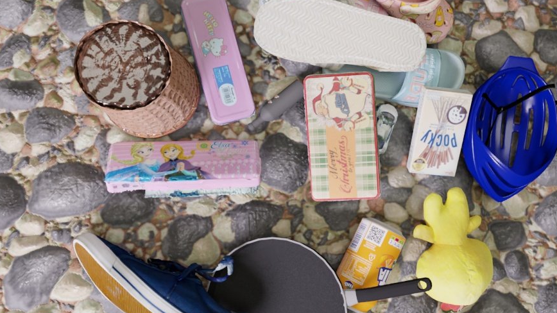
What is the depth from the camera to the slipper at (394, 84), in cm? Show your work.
Edges: (323, 71), (464, 66)
Actual size across the line of sight ≈ 23.7 cm
Size in pixels = sqrt((464 - 323)^2 + (71 - 66)^2) = 141 px
Focal length ≈ 590 px
Distance from the camera = focal length * actual size / size in pixels = 590 * 23.7 / 141 = 99.2 cm
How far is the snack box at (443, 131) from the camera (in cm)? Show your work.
Edges: (447, 89), (430, 175)
Actual size across the line of sight ≈ 14.7 cm
Size in pixels = sqrt((447 - 430)^2 + (175 - 89)^2) = 88 px
Distance from the camera = focal length * actual size / size in pixels = 590 * 14.7 / 88 = 98.6 cm
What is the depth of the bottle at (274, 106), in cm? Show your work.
Edges: (246, 130), (303, 86)
Actual size across the line of sight ≈ 11.8 cm
Size in pixels = sqrt((303 - 246)^2 + (130 - 86)^2) = 72 px
Distance from the camera = focal length * actual size / size in pixels = 590 * 11.8 / 72 = 96.7 cm
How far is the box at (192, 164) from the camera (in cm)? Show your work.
Edges: (105, 170), (261, 167)
Actual size across the line of sight ≈ 24.6 cm
Size in pixels = sqrt((261 - 105)^2 + (170 - 167)^2) = 156 px
Distance from the camera = focal length * actual size / size in pixels = 590 * 24.6 / 156 = 93.0 cm
